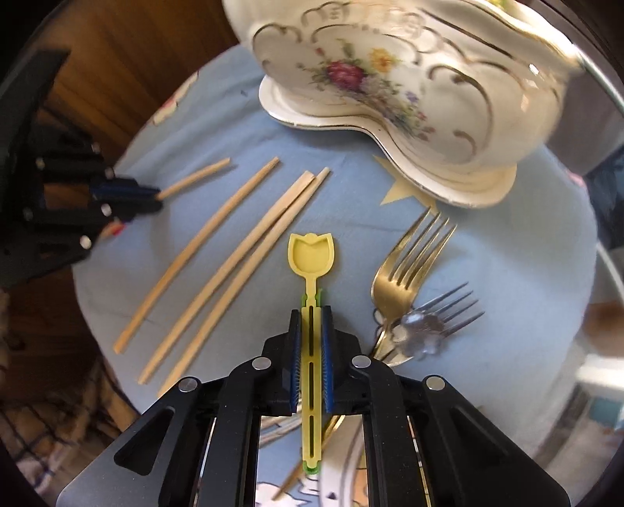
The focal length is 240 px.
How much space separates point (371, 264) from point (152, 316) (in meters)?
0.15

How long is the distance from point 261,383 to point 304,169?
122mm

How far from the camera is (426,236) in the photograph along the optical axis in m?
0.13

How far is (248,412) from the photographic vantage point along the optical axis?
0.182 feet

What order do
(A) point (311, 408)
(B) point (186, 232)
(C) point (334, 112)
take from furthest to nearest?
(B) point (186, 232)
(C) point (334, 112)
(A) point (311, 408)

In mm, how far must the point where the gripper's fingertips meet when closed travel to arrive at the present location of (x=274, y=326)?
22

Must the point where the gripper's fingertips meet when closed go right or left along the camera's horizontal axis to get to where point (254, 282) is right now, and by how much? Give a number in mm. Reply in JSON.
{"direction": "left", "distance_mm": 34}

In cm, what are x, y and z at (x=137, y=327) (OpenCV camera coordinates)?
(-13.3, 5.3, 14.2)

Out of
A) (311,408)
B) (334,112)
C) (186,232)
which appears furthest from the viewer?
(186,232)

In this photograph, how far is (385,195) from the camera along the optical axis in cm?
13.4

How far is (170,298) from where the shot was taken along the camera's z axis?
0.14 metres

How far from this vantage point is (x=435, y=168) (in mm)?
102

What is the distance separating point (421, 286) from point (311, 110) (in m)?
0.12

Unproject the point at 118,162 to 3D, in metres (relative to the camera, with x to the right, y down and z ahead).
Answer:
(-0.209, -0.103, 0.181)

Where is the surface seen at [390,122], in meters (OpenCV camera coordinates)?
(0.038, -0.066, 0.100)

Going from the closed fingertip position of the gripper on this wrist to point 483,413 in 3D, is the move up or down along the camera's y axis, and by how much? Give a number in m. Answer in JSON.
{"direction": "down", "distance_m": 0.062}

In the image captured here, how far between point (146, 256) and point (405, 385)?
0.18m

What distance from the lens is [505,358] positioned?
10.3cm

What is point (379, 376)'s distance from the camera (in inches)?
2.74

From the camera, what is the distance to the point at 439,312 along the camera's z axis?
0.12 m

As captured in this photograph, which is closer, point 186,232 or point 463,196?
point 463,196

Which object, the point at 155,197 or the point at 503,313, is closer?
the point at 503,313

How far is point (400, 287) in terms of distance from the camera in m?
0.12

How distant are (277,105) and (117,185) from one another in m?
0.13

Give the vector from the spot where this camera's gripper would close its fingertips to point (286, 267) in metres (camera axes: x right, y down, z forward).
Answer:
(-0.015, -0.031, 0.005)

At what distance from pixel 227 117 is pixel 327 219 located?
12.1cm
